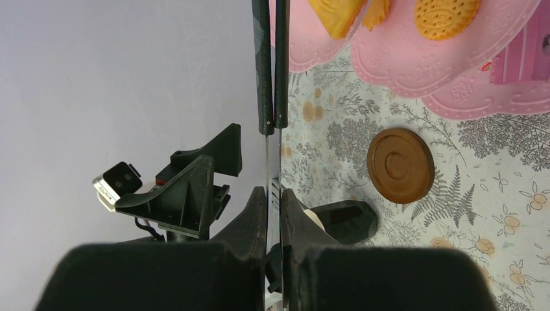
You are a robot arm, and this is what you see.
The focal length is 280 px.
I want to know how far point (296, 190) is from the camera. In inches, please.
approximately 27.9 in
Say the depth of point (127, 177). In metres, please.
approximately 0.357 m
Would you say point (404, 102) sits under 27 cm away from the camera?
no
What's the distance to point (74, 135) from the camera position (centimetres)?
approximately 57.2 cm
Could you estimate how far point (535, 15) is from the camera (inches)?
approximately 8.8 in
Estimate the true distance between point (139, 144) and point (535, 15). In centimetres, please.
approximately 66.7 cm
